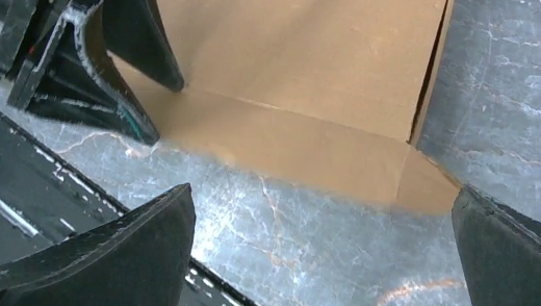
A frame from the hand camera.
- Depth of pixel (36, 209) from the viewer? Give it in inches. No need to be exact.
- Approximately 18 in.
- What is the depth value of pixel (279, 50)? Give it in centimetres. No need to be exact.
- Around 35 cm.
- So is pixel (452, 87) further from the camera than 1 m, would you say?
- Nope
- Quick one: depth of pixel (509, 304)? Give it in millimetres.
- 98 mm, roughly.
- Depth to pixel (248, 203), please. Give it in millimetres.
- Roughly 421 mm.
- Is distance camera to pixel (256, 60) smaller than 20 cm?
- Nope
